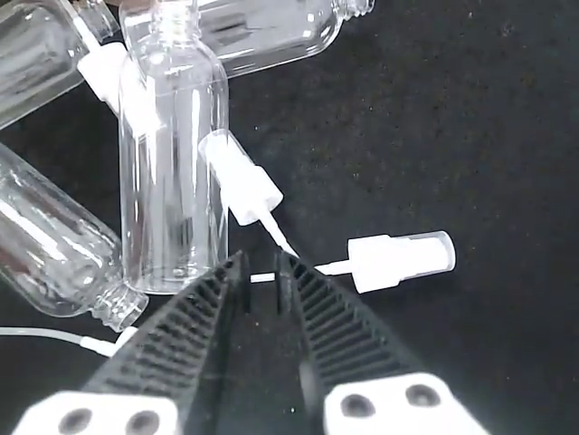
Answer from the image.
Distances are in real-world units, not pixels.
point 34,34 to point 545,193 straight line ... 0.241 m
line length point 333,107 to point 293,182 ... 0.043 m
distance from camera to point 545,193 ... 0.190 m
